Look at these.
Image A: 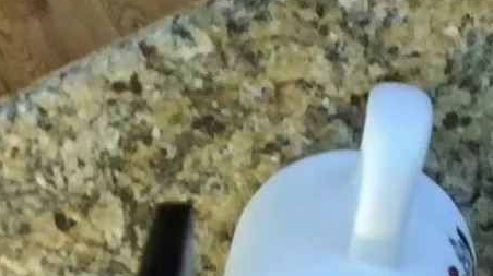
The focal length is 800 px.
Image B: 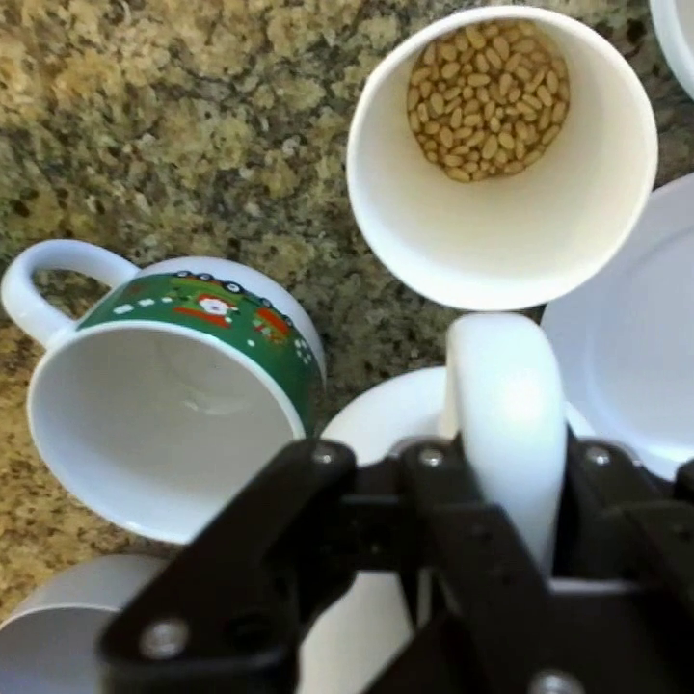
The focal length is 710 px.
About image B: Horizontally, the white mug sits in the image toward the left.
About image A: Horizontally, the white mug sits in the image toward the right.
